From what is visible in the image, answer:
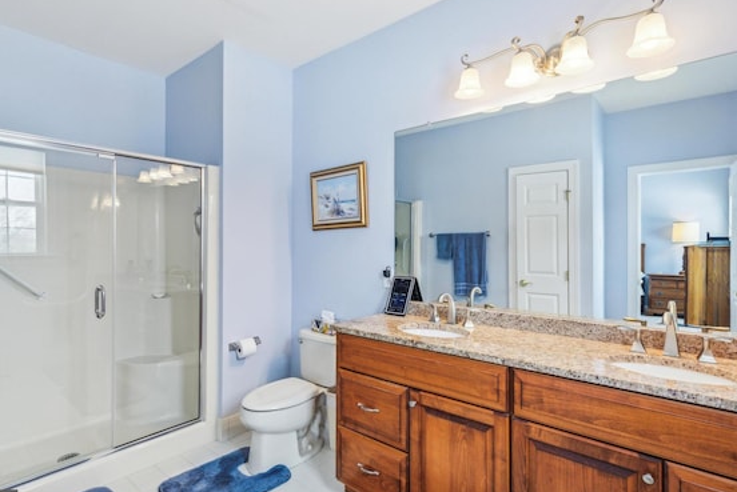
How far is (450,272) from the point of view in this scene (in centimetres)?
216

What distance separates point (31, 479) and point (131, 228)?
1.38 meters

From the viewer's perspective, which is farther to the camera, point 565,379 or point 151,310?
point 151,310

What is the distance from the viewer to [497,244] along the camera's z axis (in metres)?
2.02

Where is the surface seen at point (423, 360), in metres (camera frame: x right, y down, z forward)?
(0.22, 0.46, 1.62)

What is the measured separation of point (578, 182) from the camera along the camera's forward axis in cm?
176

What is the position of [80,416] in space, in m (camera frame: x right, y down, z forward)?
(-1.76, 1.04, 2.39)

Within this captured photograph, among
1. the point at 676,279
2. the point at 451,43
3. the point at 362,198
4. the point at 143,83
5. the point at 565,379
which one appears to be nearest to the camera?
the point at 565,379

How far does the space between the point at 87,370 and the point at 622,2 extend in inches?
136

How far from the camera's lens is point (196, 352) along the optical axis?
2552 millimetres

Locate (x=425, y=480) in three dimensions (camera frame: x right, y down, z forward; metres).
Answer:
(0.22, 0.93, 1.62)

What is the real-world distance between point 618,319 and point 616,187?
0.54 metres

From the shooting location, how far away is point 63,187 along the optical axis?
7.79ft

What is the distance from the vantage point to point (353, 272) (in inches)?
101

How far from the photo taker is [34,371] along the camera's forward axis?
7.76 feet

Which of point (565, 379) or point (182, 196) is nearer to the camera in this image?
point (565, 379)

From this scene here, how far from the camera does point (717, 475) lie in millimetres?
1066

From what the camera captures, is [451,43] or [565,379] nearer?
[565,379]

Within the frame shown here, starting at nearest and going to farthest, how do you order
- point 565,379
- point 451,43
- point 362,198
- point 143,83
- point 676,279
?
point 565,379 < point 676,279 < point 451,43 < point 362,198 < point 143,83

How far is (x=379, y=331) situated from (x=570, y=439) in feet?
2.64

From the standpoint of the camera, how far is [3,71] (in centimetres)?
232

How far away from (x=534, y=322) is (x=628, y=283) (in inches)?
15.6

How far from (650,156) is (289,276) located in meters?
2.21
